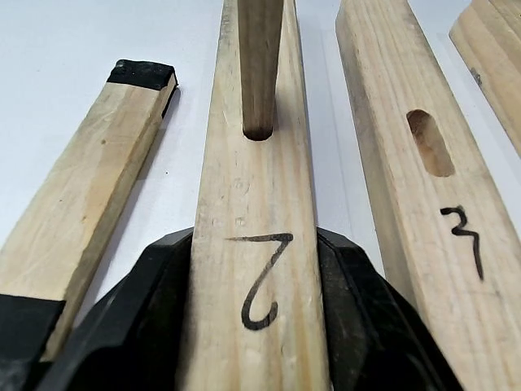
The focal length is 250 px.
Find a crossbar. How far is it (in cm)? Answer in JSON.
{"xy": [262, 58], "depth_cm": 7.1}
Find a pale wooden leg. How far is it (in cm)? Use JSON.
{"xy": [251, 204], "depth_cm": 8.7}
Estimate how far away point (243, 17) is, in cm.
6.2
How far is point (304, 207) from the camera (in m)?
0.087
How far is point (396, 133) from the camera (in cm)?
10.0
